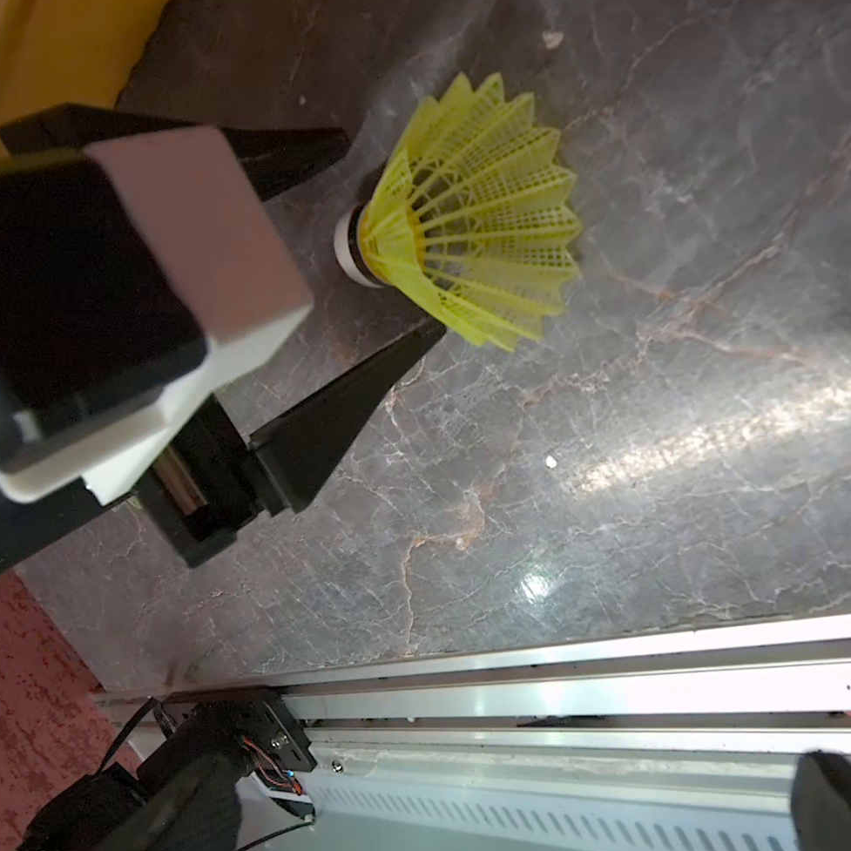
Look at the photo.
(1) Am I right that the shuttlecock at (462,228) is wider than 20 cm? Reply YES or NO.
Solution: NO
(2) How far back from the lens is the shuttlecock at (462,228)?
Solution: 19.0 cm
